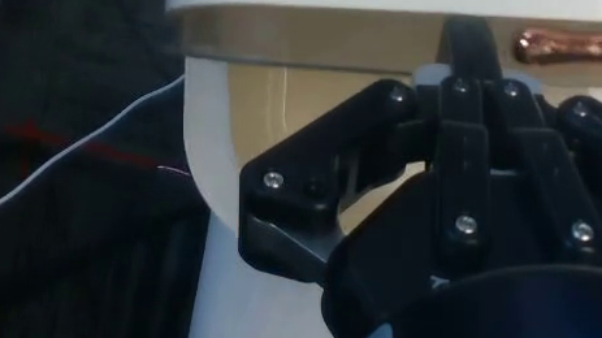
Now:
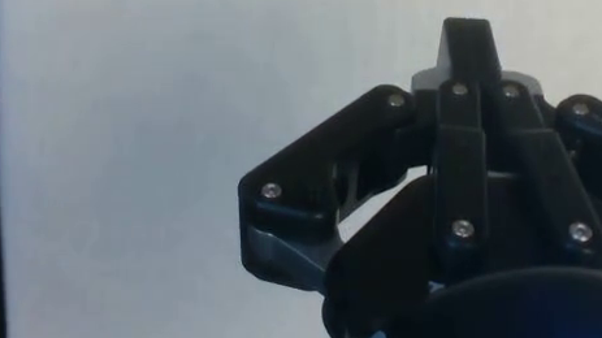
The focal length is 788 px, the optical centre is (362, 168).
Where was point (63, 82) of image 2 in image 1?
out of view
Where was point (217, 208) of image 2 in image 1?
out of view
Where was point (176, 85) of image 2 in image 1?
out of view
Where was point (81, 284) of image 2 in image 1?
out of view
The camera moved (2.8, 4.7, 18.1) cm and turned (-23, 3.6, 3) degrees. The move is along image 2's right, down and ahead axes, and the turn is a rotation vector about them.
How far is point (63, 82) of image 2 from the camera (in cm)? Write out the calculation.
In image 1: out of view, so can't triangulate
Depth by eye ≈ 44.3 cm
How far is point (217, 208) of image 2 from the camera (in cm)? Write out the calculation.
In image 1: out of view, so can't triangulate
Depth by eye ≈ 47.9 cm
